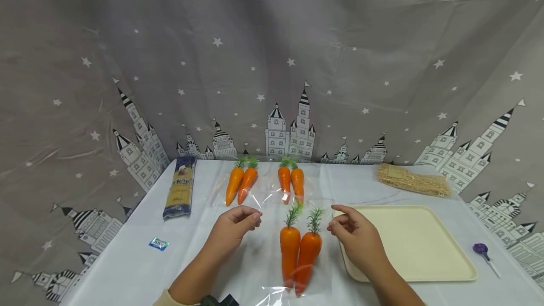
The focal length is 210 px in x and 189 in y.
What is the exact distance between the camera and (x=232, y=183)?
26.07 inches

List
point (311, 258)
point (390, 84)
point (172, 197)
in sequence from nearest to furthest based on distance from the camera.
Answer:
point (311, 258), point (390, 84), point (172, 197)

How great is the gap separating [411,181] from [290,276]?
1.681ft

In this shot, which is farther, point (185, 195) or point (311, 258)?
point (185, 195)

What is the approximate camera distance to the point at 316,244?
432 millimetres

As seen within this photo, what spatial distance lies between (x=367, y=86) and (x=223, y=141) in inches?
20.39

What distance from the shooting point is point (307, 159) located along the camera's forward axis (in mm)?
824

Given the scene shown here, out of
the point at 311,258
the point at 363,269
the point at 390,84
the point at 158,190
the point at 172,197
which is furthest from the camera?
the point at 158,190

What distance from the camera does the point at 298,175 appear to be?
69.3 cm

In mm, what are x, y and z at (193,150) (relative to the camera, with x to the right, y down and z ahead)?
(-334, -9, 785)

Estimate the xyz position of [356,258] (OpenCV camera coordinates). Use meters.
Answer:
(0.139, 0.214, 0.375)

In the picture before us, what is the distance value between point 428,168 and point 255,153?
0.656 m

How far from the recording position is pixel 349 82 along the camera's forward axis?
0.567m

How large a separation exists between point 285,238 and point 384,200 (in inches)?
15.40

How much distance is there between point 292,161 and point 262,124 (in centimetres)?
18.5

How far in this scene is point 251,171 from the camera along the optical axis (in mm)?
708

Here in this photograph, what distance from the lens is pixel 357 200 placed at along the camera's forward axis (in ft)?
2.121

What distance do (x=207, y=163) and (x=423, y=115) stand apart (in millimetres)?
748

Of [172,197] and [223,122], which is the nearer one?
[172,197]

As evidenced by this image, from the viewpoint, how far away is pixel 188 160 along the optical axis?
2.442 ft

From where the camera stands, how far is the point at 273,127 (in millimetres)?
757

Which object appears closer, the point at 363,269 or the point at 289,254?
the point at 363,269

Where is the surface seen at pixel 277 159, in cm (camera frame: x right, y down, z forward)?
(-1.5, 3.0, 85.4)
